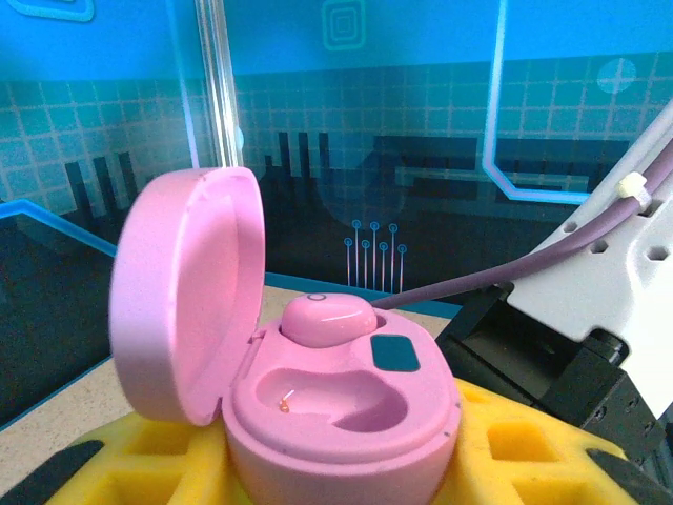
From where the picture was taken, the open case at (189, 296) is about 6.9 centimeters away.
From where the picture was taken, pixel (75, 15) is about 55.0 centimeters away.
From where the picture was taken, pixel (585, 215) is about 16.5 centimeters away.
From where the picture was taken, pixel (159, 24) is about 66.6 centimeters away.
From where the picture was taken, pixel (606, 33) is about 53.1 centimeters away.
From where the picture was taken, pixel (317, 243) is about 84.3 centimeters away.
